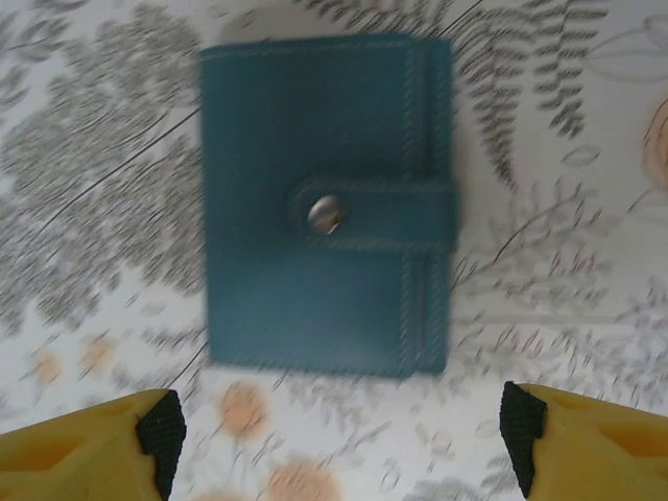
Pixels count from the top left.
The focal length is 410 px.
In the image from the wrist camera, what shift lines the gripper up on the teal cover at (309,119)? Left by 9 mm, up by 55 mm
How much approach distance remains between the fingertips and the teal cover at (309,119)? 63 mm
